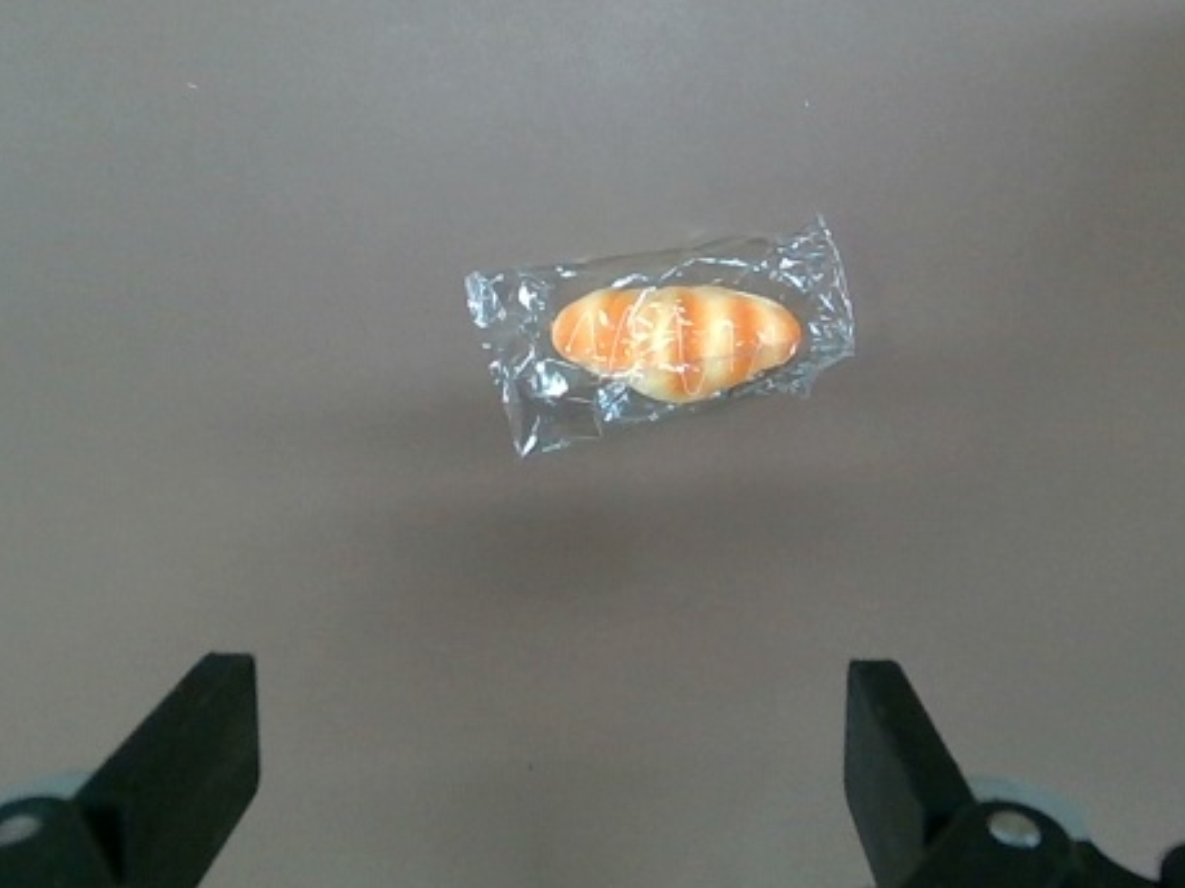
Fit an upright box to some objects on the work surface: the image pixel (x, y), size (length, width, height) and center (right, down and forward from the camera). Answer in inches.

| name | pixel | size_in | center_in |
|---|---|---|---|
| plastic wrapped bread | [577, 352] | [7.8, 3.8, 1.3] | [1.6, -2.2, 20.8] |

